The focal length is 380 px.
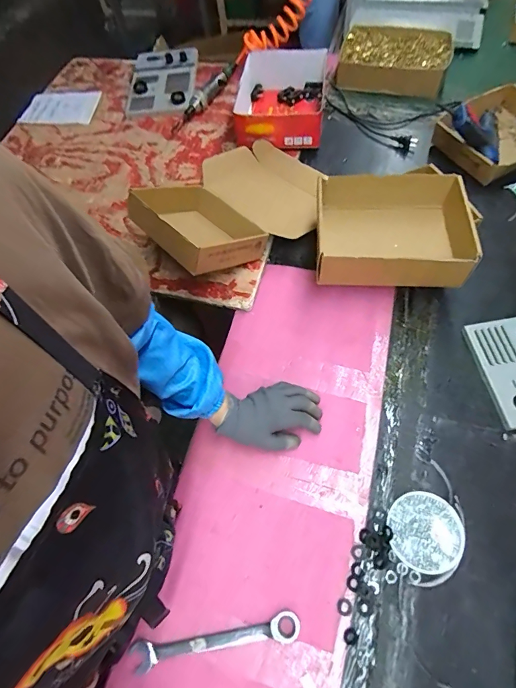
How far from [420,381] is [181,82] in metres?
1.110

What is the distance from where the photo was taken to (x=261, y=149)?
2.965 feet

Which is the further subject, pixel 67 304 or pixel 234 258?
pixel 234 258

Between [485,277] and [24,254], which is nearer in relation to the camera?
[24,254]

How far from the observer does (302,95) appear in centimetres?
101.4

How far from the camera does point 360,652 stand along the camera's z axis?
1.576 ft

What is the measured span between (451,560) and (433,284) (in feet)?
1.334

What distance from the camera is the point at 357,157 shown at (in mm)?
933

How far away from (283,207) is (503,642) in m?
0.782

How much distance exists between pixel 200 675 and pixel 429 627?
295mm

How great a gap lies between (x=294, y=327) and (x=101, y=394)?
453 mm

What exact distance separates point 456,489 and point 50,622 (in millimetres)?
529

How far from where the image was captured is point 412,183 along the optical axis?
0.707 metres

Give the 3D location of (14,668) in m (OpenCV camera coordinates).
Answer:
(-0.142, 0.190, 0.224)

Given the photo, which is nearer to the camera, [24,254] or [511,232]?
[24,254]

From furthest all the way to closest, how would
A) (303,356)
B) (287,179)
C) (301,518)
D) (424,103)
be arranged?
1. (424,103)
2. (287,179)
3. (303,356)
4. (301,518)

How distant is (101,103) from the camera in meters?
1.135

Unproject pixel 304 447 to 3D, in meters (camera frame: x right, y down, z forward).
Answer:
(0.072, 0.162, 0.600)

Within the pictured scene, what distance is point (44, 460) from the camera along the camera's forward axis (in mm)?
217

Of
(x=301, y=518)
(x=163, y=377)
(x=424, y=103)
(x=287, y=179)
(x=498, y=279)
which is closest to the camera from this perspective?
(x=163, y=377)

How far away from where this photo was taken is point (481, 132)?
0.819 metres

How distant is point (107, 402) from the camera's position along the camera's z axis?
0.281m

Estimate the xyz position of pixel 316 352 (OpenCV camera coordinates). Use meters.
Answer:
(0.101, 0.015, 0.665)
